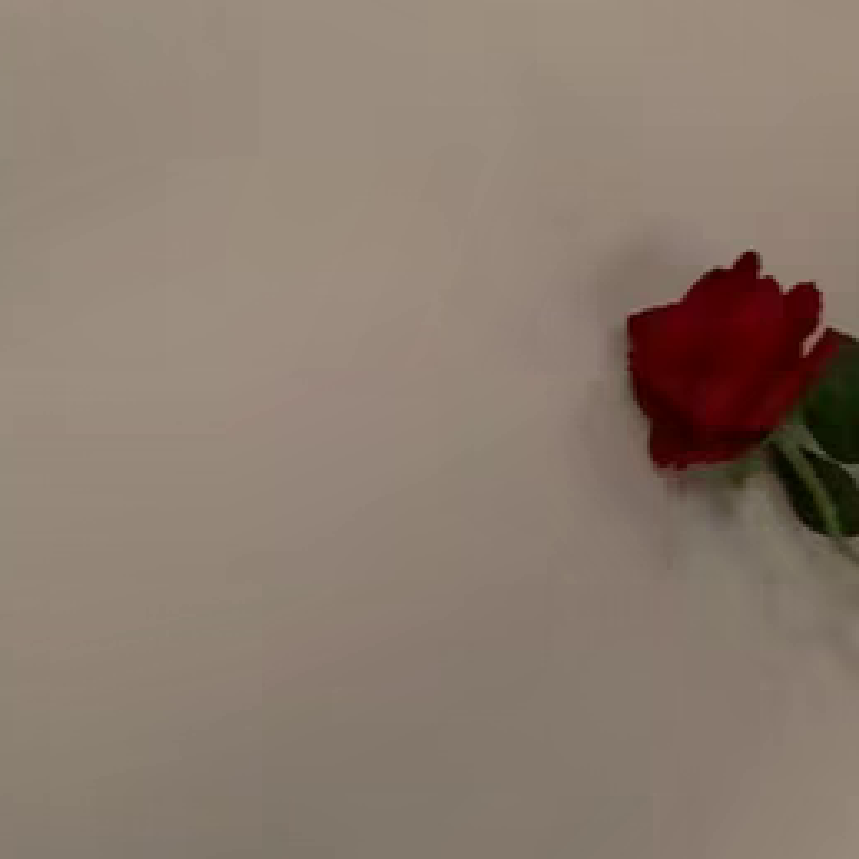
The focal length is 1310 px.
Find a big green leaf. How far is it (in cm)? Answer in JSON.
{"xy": [850, 412], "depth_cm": 55.5}
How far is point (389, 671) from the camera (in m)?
0.425
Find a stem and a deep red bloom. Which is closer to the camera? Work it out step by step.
Stem: at (814, 485), depth ≈ 54.5 cm
Deep red bloom: at (731, 359), depth ≈ 49.5 cm
Comparison: 49.5 < 54.5
Answer: deep red bloom
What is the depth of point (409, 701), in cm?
42.5
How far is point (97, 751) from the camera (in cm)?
36.5
